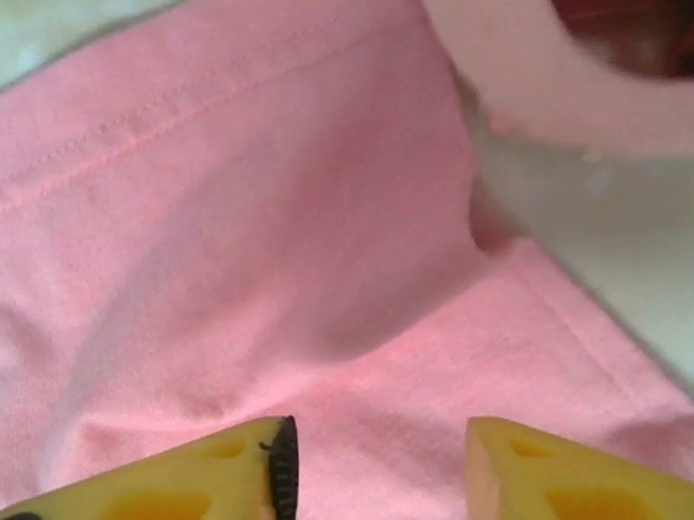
1. Should someone push the sleeve at (183, 219) leftward, as the camera sees it, to bring it within the gripper's reach?
no
2. Poking the basket at (505, 58) so it moves away from the image's vertical centre line: left or right side?
left
3. If a curtain were drawn across the photo starting from the left edge, would the sleeve at (183, 219) be hidden before the centre is?
yes
